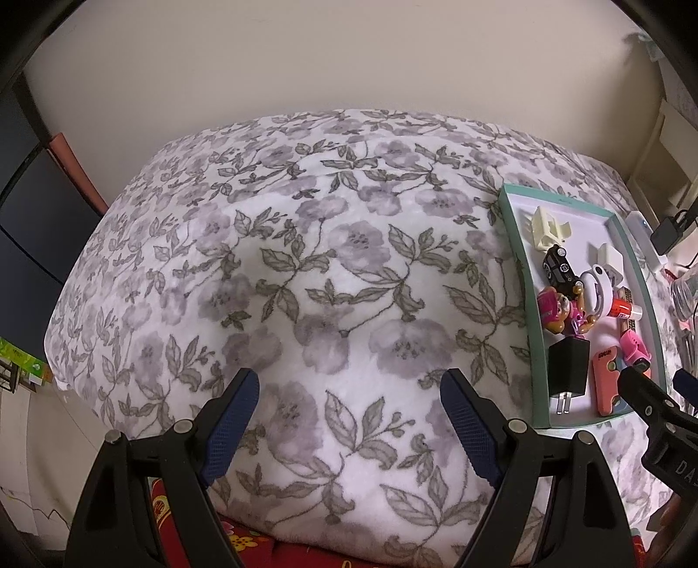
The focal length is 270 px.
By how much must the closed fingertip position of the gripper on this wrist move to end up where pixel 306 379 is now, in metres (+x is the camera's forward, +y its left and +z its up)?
(0.106, 0.038, -0.038)

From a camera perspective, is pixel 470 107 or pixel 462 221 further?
pixel 470 107

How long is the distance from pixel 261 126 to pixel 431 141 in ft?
1.256

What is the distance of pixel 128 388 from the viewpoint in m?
0.246

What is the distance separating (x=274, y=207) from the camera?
0.348 meters

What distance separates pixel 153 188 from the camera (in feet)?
1.509

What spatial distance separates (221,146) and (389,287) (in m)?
0.511

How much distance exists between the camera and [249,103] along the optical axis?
19.67 inches

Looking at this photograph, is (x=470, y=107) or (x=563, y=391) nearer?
(x=563, y=391)

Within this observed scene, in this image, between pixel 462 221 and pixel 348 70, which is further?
pixel 348 70

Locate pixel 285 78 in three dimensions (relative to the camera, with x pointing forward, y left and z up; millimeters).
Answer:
(437, 139, 495)

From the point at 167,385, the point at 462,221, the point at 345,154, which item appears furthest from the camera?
the point at 345,154

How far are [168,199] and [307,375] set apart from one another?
45.3 centimetres

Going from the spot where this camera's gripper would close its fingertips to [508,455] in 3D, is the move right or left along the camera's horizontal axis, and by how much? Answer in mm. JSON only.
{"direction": "right", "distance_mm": 48}

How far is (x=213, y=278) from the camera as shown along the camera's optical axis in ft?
0.996

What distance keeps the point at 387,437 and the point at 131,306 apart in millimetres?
386

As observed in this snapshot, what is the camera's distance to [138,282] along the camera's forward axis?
0.324 metres

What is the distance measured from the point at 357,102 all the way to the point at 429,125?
0.561 feet

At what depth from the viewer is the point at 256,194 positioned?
36.9cm

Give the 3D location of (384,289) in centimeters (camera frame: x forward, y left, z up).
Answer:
(26.9, -3.7, 1.1)

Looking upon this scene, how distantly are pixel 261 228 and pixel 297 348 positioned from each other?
0.570 feet

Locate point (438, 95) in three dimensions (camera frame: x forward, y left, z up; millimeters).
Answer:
(406, -185, 416)

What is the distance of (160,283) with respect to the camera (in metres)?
0.314

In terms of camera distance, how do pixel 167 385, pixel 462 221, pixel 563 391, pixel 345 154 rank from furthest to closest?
pixel 345 154
pixel 462 221
pixel 167 385
pixel 563 391

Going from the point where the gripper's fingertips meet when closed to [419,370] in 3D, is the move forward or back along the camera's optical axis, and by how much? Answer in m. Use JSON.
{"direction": "forward", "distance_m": 0.098}

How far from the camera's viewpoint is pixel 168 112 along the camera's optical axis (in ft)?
1.700

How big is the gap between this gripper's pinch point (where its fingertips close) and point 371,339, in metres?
0.119
